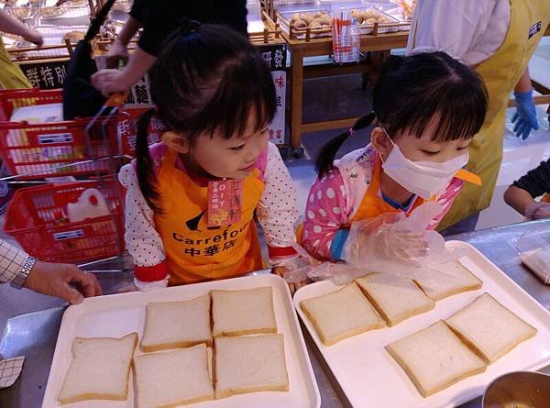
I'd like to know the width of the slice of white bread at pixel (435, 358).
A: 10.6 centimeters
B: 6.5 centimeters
A
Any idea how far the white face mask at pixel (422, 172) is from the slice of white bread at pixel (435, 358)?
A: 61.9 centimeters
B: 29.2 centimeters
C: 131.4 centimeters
B
